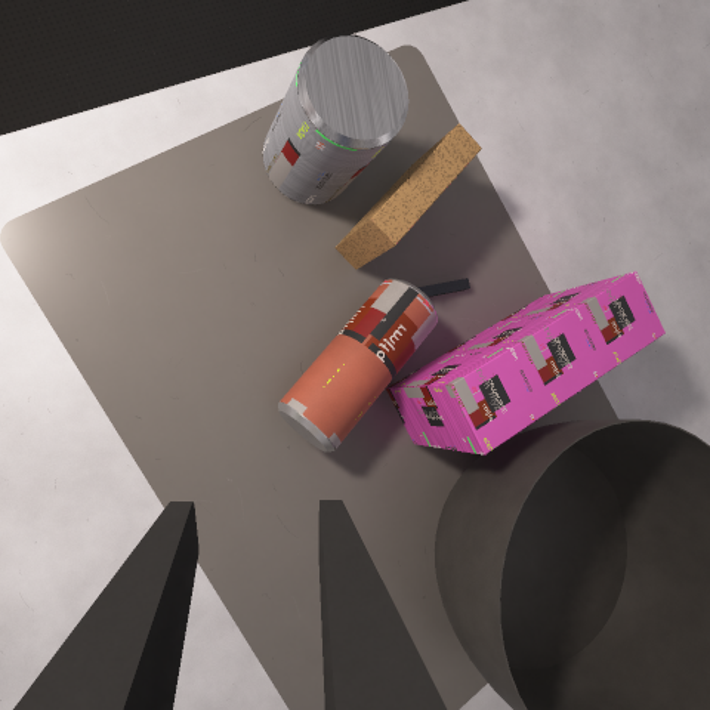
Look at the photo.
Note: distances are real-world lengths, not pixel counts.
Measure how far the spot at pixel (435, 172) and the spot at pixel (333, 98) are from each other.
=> 9.7 centimetres
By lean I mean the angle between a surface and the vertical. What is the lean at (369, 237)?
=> 0 deg
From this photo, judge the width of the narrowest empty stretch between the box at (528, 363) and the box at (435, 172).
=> 9.6 centimetres
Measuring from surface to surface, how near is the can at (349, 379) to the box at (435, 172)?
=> 1.9 centimetres
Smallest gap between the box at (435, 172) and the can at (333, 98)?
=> 2.6 centimetres
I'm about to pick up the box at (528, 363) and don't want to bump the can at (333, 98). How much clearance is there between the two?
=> 15.4 centimetres
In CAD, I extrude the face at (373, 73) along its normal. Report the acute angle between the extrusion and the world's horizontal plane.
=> 90 deg
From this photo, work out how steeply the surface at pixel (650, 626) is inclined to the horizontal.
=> 75 deg
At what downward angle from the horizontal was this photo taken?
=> 68 deg
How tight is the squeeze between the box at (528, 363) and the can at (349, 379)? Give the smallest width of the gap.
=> 1.0 centimetres
